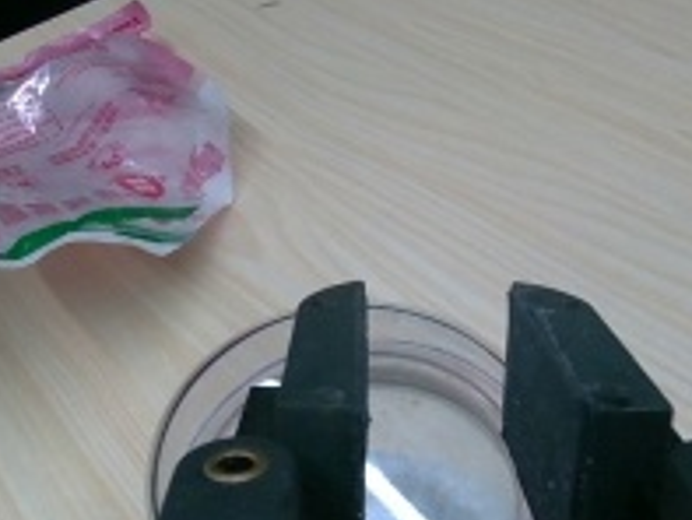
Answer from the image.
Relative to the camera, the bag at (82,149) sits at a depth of 34.6 centimetres.
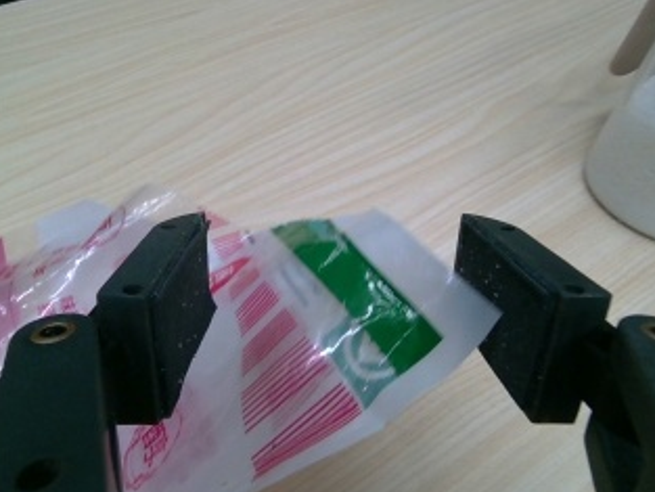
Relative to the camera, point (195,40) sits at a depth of 32.6 centimetres.
